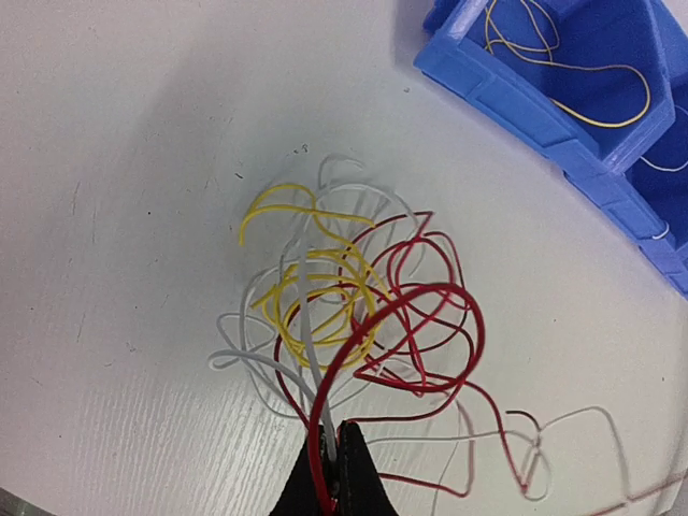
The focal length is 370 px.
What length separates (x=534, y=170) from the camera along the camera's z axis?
0.827 feet

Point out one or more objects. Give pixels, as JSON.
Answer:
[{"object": "red cable", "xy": [364, 332]}]

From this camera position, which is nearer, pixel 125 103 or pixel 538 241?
pixel 125 103

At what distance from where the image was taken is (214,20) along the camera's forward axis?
189mm

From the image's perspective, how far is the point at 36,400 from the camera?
144mm

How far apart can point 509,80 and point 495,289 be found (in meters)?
0.135

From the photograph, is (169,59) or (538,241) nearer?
(169,59)

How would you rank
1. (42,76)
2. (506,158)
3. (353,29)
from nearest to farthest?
1. (42,76)
2. (353,29)
3. (506,158)

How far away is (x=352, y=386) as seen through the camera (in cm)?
19.6

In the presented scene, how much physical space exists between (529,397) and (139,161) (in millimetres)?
303

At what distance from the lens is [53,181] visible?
6.17 inches

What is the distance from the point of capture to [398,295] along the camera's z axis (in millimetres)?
208

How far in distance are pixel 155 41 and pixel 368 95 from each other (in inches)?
5.39

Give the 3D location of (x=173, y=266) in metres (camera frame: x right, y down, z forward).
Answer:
(-0.081, 0.007, 0.174)

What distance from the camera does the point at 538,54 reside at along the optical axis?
26.3 cm

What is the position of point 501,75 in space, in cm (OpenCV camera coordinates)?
(9.8, -10.3, 18.1)

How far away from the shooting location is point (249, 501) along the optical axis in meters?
0.173

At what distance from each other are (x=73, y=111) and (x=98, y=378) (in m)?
0.149
